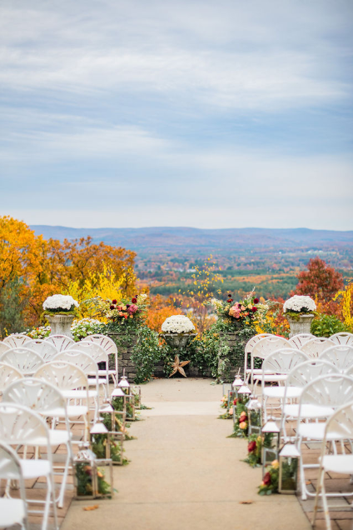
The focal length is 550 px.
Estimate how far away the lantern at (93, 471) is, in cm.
372.9
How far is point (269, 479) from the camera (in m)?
3.852
